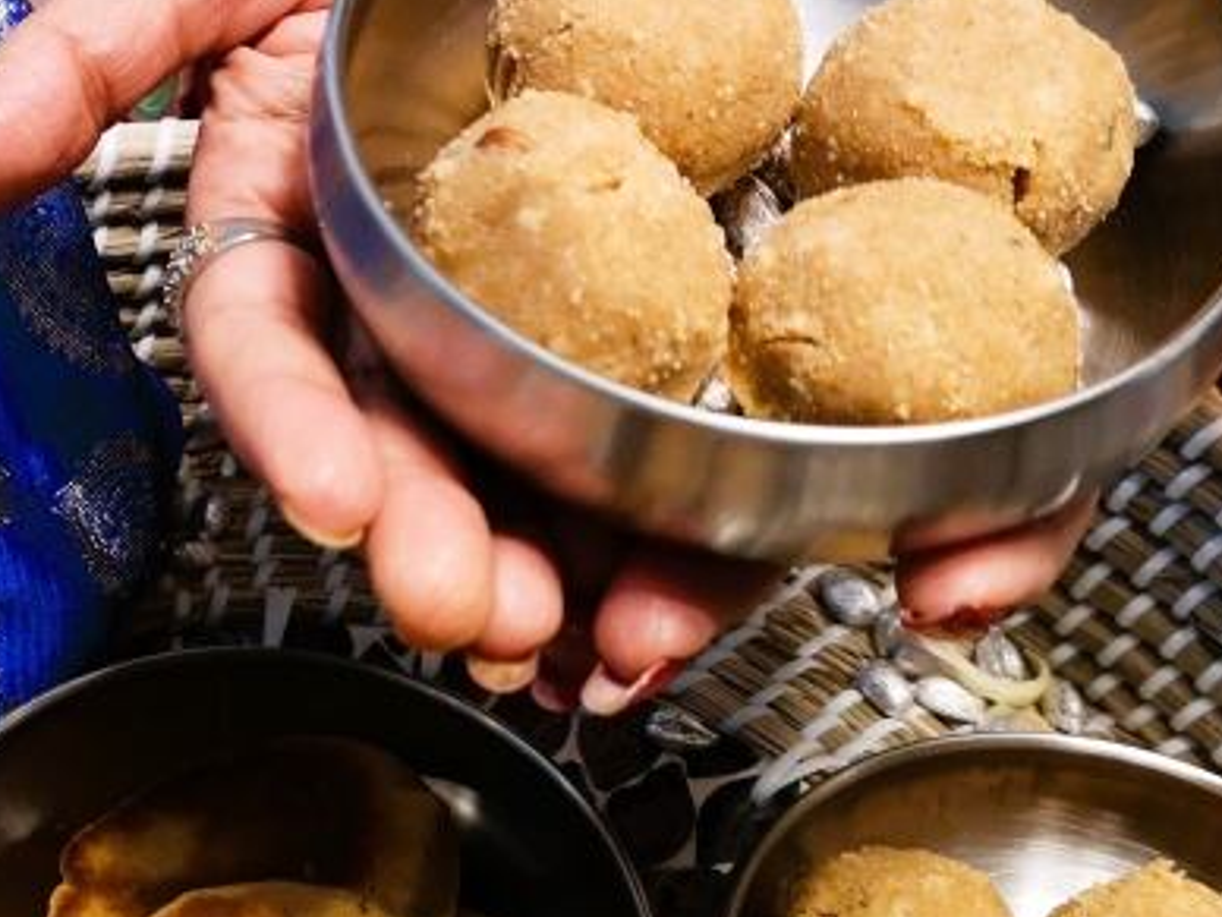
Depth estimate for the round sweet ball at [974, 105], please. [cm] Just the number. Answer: 41.9
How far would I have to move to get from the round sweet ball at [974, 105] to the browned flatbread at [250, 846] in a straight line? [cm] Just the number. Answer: 15.0
